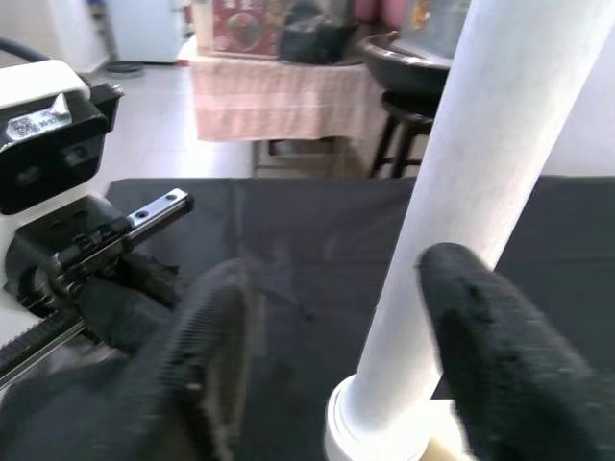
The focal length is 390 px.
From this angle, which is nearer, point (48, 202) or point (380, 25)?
point (48, 202)

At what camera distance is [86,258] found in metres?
0.159

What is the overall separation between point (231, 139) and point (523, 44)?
3.130 feet

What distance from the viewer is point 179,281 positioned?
160mm

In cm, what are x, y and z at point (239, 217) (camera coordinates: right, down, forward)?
(-7.8, -1.0, 43.1)

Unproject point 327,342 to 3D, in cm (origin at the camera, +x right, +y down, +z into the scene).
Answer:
(1.3, 9.2, 31.1)

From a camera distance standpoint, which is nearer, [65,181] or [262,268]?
[65,181]

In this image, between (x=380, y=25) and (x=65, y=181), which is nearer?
(x=65, y=181)

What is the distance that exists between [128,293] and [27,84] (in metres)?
0.088

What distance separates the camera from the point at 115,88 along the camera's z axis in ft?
0.553

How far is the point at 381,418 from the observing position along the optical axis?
0.183 meters

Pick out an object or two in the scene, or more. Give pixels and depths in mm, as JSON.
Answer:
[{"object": "stool", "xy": [407, 105], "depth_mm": 895}]

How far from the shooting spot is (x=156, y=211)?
0.629 ft

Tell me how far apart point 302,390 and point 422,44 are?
2.712 ft

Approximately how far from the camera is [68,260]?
0.152 m

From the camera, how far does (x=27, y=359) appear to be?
0.166 metres

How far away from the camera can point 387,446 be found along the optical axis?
189 millimetres

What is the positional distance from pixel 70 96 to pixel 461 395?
170mm
